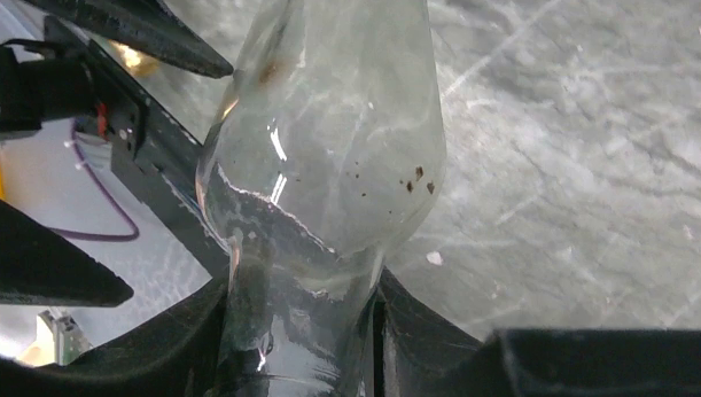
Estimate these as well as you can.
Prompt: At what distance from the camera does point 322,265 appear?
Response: About 10.8 cm

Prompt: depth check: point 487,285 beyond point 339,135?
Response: Yes

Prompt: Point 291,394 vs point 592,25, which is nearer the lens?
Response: Point 291,394

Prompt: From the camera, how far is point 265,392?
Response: About 9.6 cm

